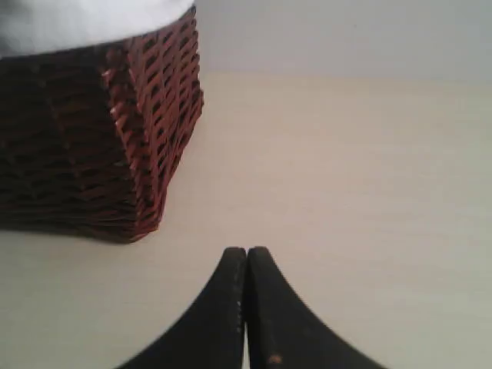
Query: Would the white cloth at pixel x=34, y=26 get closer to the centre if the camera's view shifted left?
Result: yes
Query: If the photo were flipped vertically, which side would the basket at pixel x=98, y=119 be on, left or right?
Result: left
